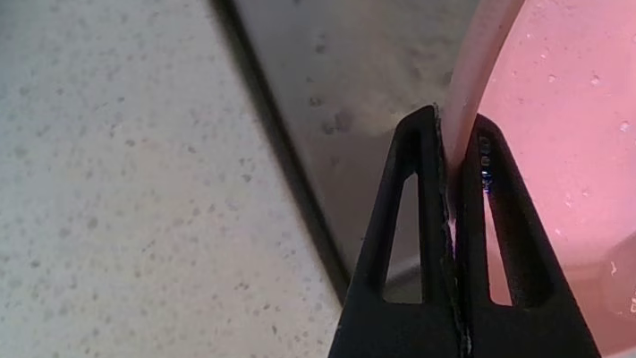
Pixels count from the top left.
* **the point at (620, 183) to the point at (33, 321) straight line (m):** 0.247
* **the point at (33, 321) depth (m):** 0.273
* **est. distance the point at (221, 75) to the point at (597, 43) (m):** 0.189
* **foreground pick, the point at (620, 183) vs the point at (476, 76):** point at (476, 76)
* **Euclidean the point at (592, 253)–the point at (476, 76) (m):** 0.106
